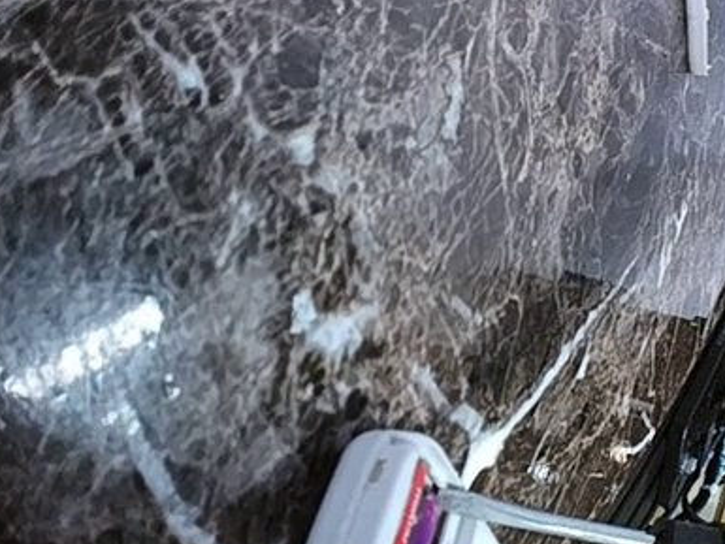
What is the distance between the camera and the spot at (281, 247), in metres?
0.090 m
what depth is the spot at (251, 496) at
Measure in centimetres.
9.5 cm
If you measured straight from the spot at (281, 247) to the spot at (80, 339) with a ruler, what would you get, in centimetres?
3.2 cm
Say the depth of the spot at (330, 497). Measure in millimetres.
97 mm
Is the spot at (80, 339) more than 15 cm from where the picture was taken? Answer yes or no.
no
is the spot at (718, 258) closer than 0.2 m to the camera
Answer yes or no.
no
